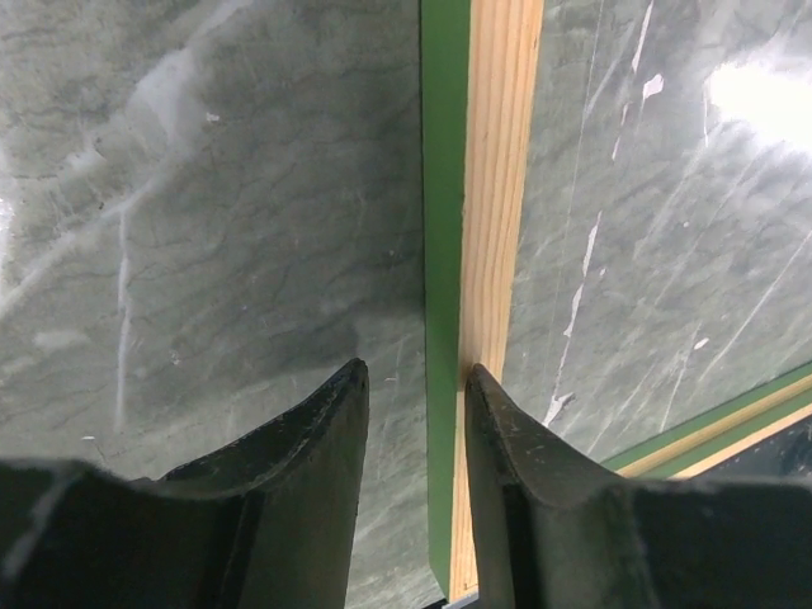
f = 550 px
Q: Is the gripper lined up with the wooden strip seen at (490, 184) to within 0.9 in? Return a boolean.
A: false
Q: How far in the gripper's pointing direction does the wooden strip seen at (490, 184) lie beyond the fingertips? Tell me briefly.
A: Still 0.9 in.
